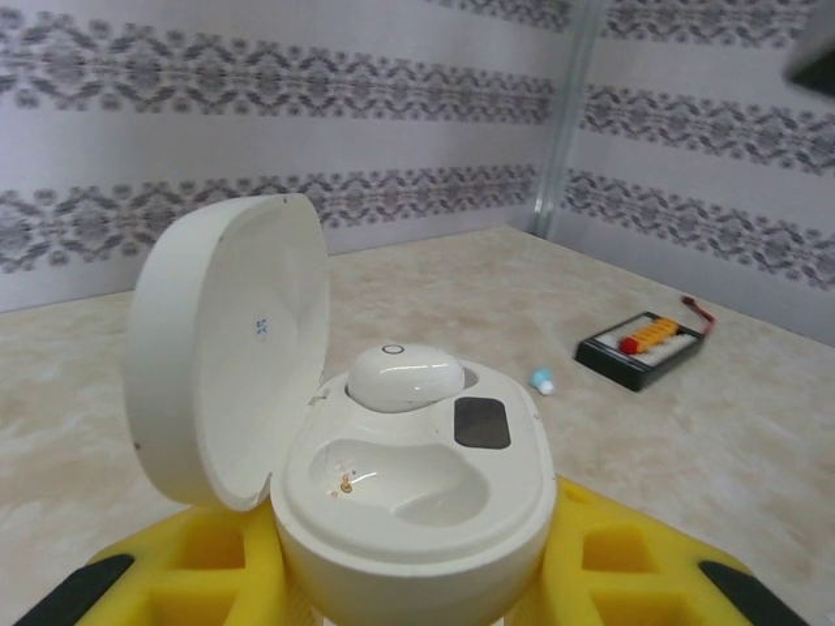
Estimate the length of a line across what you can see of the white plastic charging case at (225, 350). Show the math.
True span: about 3.9 cm
Endpoints: (209, 504), (242, 198)
Apparent span = sqrt((242 - 209)^2 + (504 - 198)^2) = 308 px
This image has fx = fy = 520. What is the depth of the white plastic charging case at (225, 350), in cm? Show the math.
Depth = focal length * true span / apparent span = 520 * 3.9 / 308 = 6.6 cm
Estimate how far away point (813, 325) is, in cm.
66.3
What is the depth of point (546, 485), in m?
0.068
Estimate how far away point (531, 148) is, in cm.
85.0
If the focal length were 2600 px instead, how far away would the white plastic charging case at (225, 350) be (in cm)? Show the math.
Depth = focal length * true span / apparent span = 2600 * 3.9 / 308 = 32.9 cm
